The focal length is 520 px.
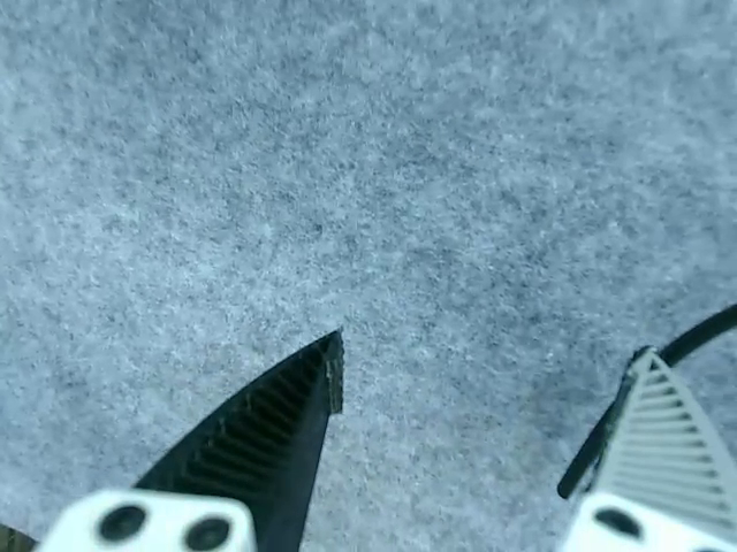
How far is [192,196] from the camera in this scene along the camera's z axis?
0.494ft

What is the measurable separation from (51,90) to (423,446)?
0.151 m

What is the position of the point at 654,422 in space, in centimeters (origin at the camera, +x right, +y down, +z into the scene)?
(5.3, 2.7, 9.6)

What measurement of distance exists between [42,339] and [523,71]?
0.568 feet

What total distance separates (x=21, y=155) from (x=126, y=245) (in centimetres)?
4.3

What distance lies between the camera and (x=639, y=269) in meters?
0.126

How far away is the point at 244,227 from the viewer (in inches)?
5.87

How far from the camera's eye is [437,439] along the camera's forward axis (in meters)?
0.153

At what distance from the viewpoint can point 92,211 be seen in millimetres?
160

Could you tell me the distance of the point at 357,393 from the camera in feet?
0.508

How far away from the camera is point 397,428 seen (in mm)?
155

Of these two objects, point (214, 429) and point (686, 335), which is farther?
point (686, 335)

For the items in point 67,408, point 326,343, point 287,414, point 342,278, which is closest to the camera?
point 287,414

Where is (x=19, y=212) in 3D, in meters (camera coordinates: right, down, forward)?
(-0.111, -0.021, 0.167)

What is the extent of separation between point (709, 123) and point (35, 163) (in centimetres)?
18.3

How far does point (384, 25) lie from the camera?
0.126 m

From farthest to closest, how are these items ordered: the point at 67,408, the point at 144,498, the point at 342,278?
the point at 67,408 → the point at 342,278 → the point at 144,498

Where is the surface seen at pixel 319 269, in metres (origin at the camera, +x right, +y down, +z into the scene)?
(-0.013, -0.002, 0.147)

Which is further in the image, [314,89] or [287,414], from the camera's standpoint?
[314,89]

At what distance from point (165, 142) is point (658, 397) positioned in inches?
5.41

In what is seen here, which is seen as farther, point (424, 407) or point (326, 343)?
point (424, 407)

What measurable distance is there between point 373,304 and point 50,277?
109 mm

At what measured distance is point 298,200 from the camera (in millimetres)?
143
